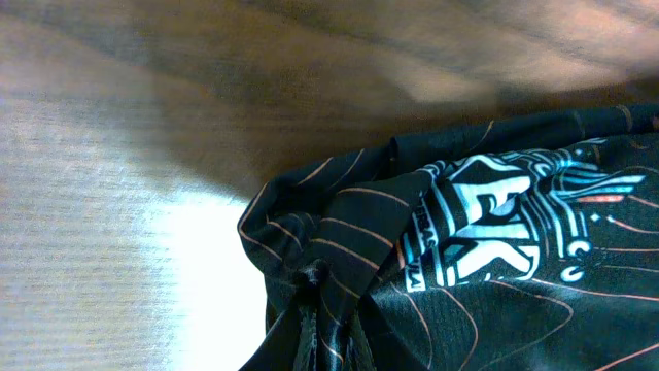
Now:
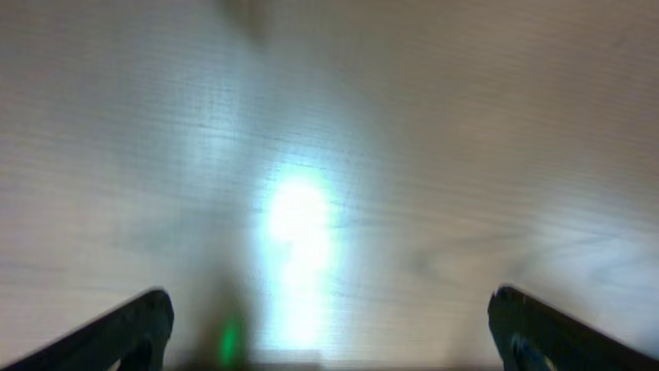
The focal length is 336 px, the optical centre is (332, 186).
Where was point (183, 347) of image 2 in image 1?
out of view
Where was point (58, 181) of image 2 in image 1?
out of view
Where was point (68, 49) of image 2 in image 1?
out of view
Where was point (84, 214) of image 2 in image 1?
out of view
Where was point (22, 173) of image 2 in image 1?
out of view
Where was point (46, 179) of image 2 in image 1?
out of view
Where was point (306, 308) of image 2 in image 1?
out of view
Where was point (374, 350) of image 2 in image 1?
out of view
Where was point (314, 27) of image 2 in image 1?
out of view
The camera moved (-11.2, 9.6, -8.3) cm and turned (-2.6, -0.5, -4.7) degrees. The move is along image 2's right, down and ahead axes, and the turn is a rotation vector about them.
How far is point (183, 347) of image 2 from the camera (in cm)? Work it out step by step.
In image 1: out of view, so can't triangulate
Depth by eye ~ 29.2 cm
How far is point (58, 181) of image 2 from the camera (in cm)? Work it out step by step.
In image 1: out of view, so can't triangulate
Depth by eye ~ 19.8 cm
